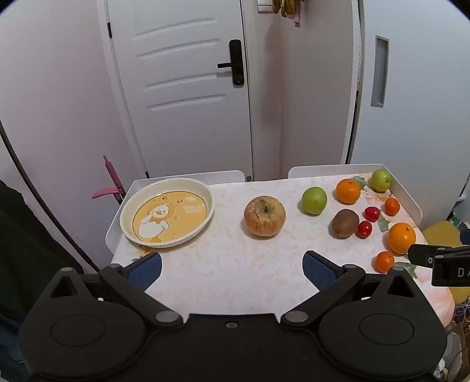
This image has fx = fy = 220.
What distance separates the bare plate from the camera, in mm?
~442 mm
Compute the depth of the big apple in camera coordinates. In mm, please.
~358 mm
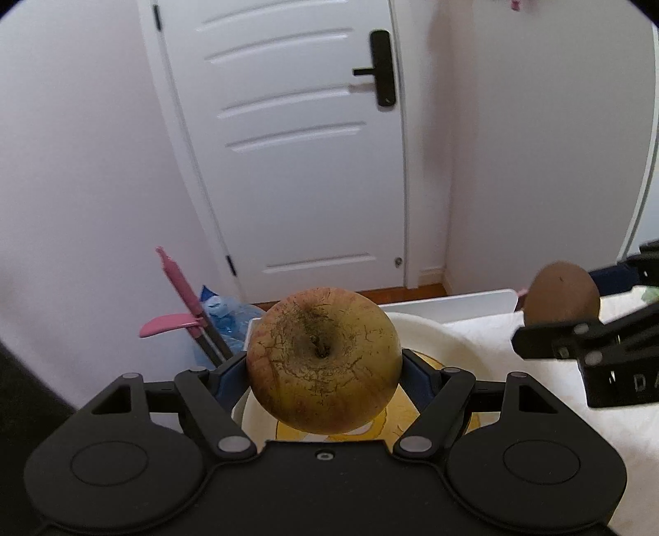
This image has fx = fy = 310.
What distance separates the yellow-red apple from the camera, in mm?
~121 mm
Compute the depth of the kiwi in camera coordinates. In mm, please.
~123 mm
